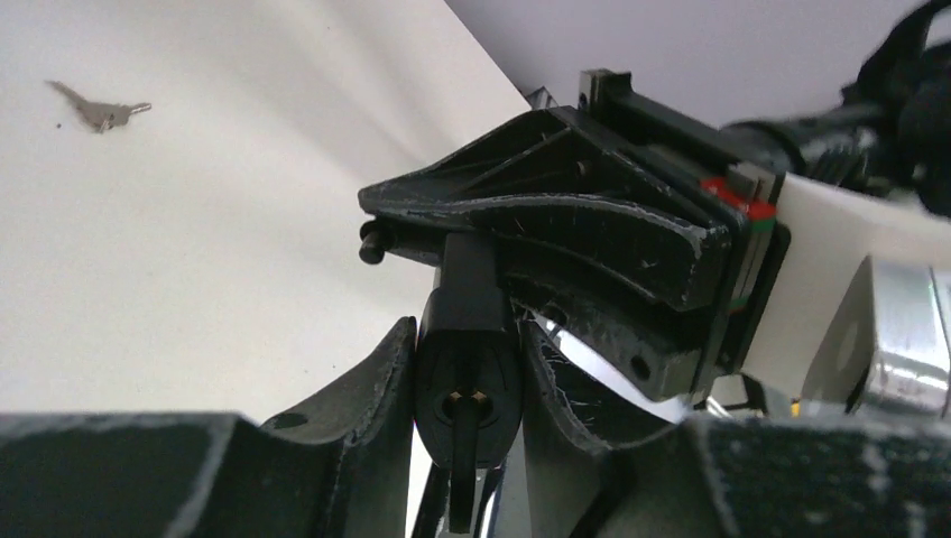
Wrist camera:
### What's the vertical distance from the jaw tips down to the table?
8.9 inches

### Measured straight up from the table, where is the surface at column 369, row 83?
0.0 inches

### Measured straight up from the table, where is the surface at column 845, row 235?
12.6 inches

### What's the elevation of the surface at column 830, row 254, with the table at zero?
12.4 inches

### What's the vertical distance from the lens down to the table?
12.8 inches

